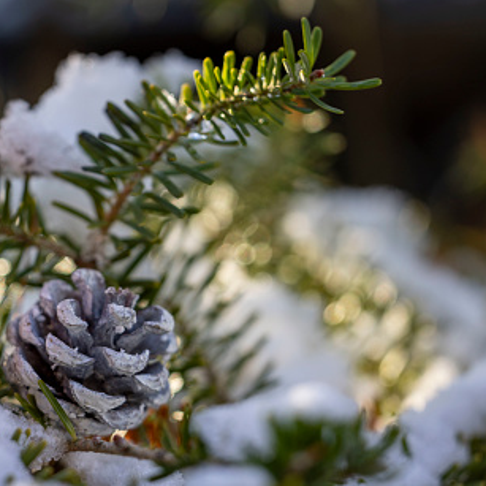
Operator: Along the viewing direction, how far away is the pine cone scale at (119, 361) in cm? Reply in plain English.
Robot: Maybe 33.1 centimeters.
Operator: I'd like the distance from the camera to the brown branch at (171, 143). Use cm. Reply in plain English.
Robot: The depth is 37.0 centimeters.
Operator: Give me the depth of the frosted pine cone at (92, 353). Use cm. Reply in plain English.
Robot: Close to 33.8 centimeters.
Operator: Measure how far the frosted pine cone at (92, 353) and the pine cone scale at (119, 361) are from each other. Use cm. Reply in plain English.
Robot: Around 1.2 centimeters.
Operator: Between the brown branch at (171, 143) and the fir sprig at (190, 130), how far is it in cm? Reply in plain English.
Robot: It comes to 0.9 centimeters.
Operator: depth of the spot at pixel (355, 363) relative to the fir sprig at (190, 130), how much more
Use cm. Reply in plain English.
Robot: 15.7 centimeters farther.
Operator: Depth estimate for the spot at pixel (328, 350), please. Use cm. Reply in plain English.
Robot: Somewhere near 52.3 centimeters.
